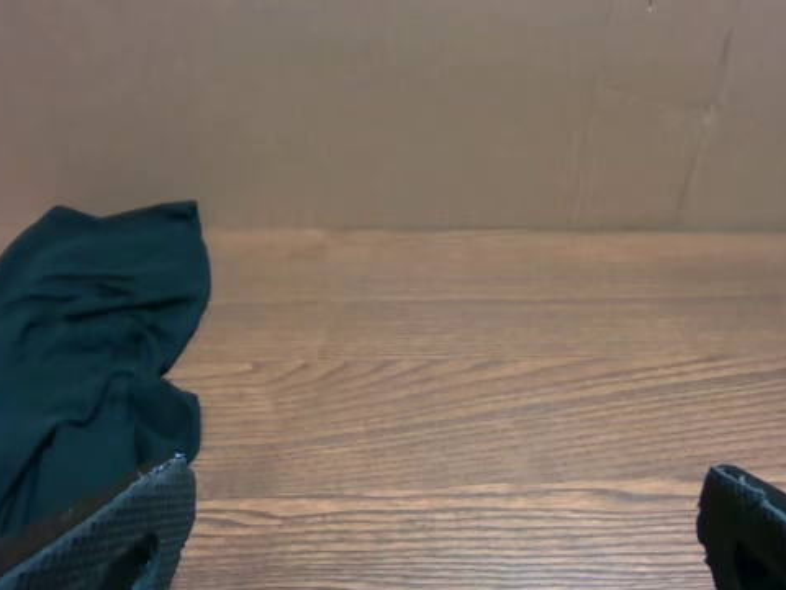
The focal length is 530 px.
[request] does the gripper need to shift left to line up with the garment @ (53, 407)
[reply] Yes.
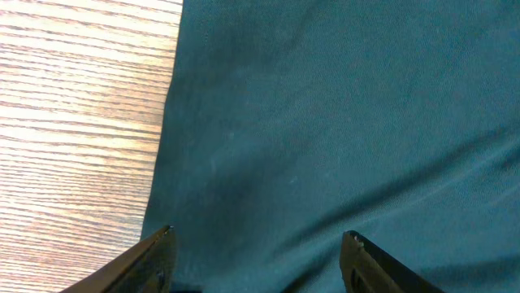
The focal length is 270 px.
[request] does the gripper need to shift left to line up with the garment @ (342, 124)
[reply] No.
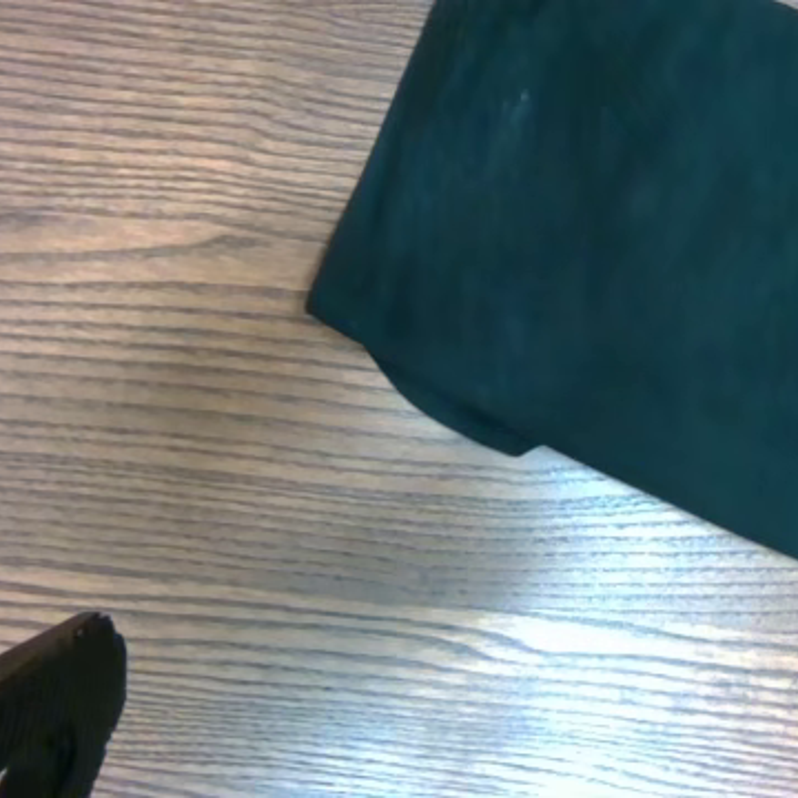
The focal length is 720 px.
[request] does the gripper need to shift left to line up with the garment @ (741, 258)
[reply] No.
